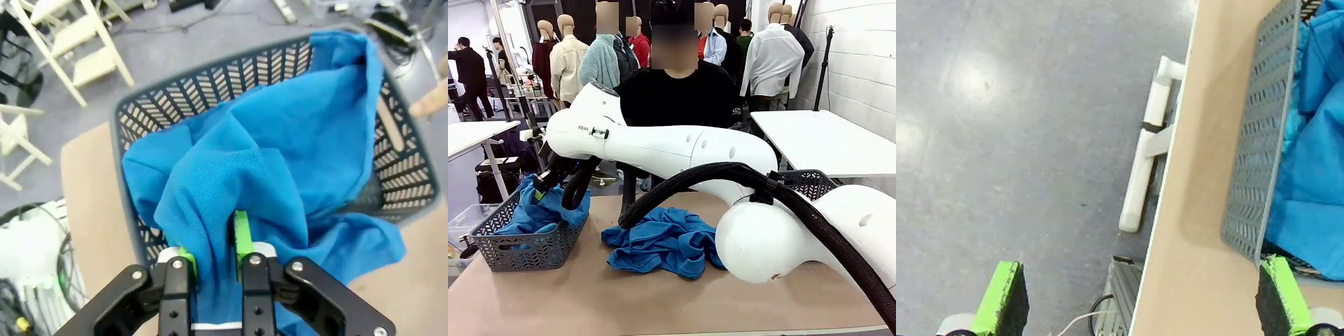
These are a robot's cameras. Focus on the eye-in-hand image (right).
- less depth (the grey floor @ [983, 80] vs the worktop @ [1190, 235]): the worktop
- depth at the basket @ [1256, 141]: 1.4 feet
- pixel [1028, 16] depth: 4.3 feet
- depth gap pixel [1096, 110] vs pixel [1233, 189]: 2.8 feet
- distance from camera to pixel [1020, 8]: 4.3 feet
- pixel [1036, 173] camera distance: 4.3 feet
- pixel [936, 112] depth: 4.2 feet
